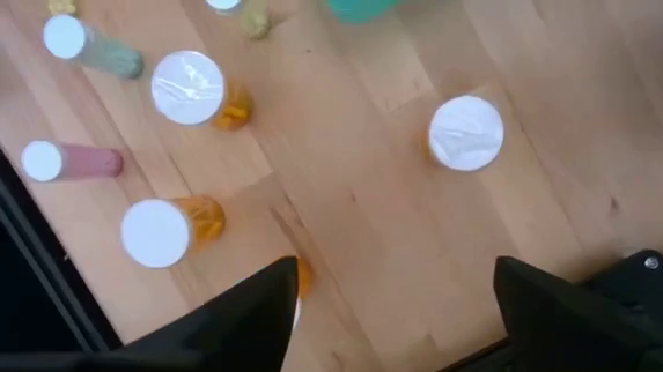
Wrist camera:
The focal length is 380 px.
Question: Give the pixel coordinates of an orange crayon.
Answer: No orange crayon visible

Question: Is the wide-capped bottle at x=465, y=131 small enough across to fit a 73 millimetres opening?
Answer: Yes

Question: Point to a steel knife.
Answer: Steel knife not visible

